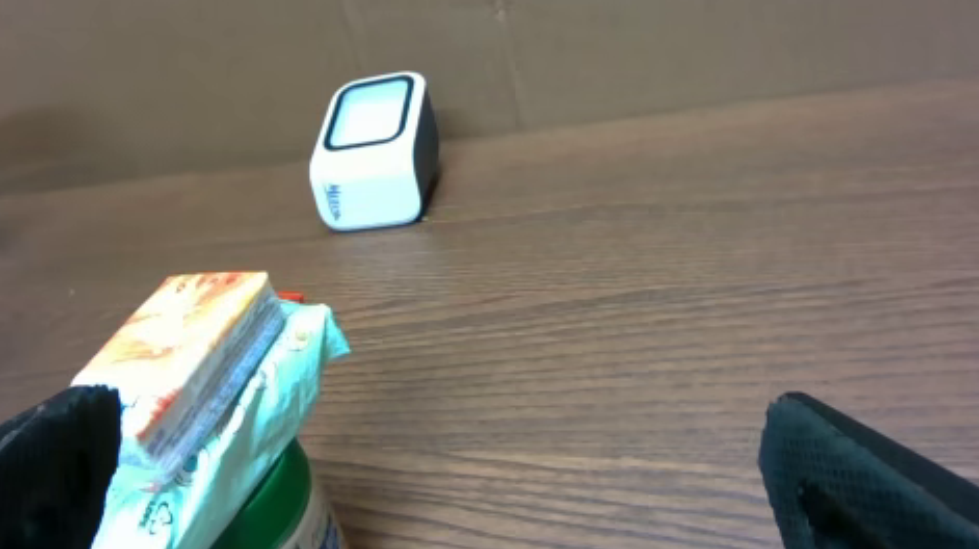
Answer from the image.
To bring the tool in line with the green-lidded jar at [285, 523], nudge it left.
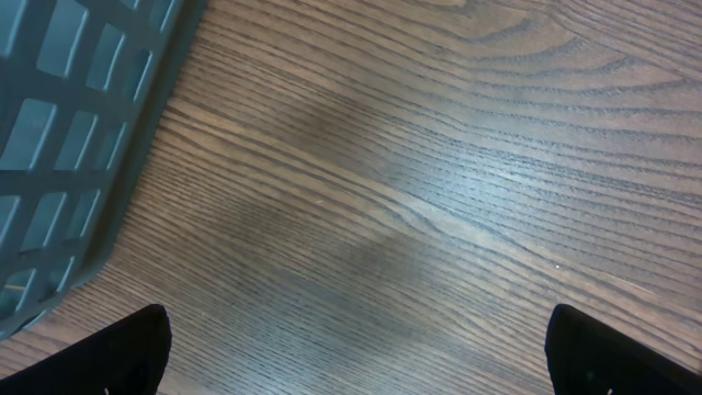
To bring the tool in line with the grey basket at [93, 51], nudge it left.
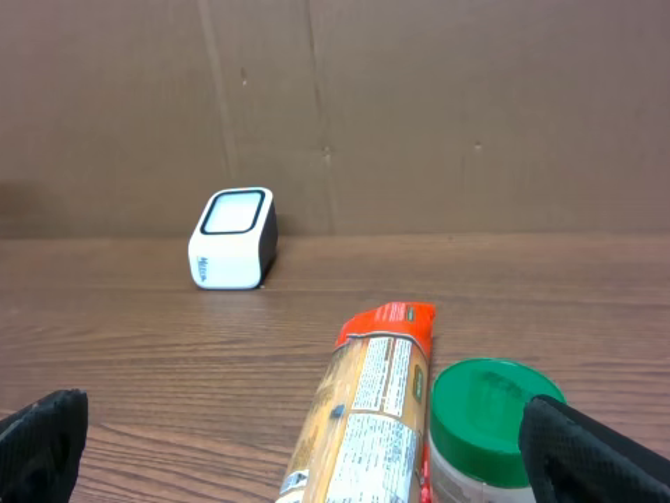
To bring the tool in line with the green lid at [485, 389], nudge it right.
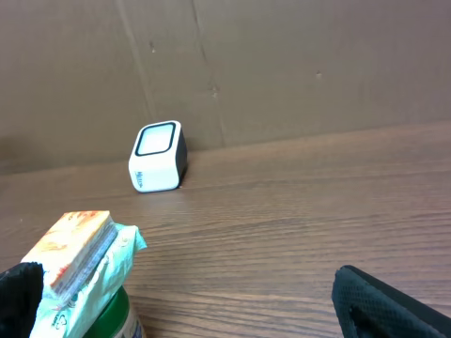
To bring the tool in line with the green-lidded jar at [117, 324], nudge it left.
